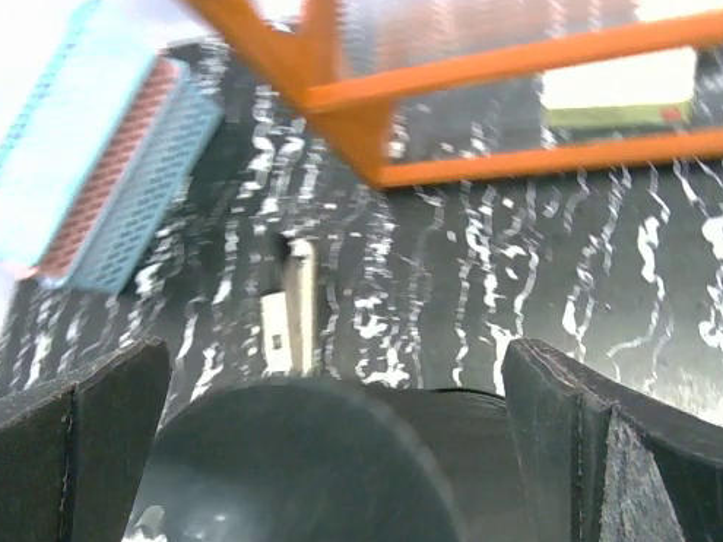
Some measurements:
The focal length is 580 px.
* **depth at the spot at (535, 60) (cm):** 37
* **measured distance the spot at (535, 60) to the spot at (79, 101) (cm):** 45
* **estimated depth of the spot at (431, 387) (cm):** 50
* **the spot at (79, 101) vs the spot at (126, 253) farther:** spot at (126, 253)
